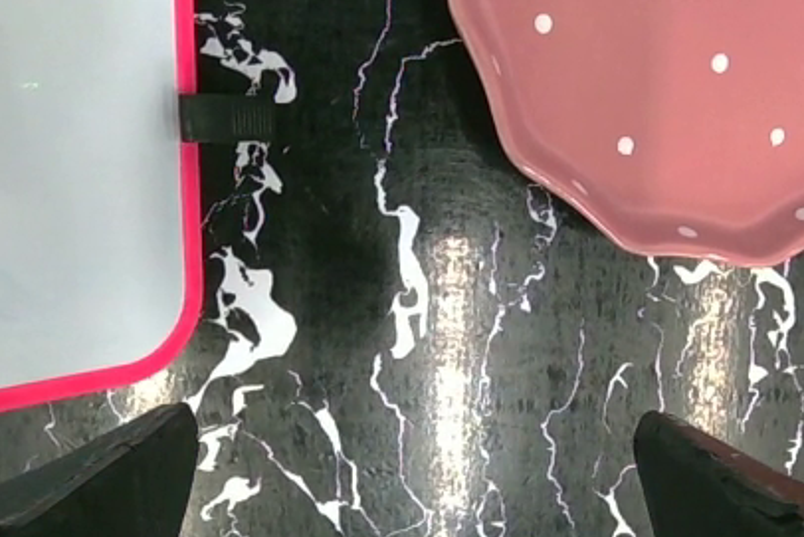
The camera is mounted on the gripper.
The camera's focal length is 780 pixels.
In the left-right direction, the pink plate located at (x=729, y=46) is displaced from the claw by 10.4 cm to the right.
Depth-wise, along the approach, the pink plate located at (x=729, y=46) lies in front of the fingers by 16.1 cm.
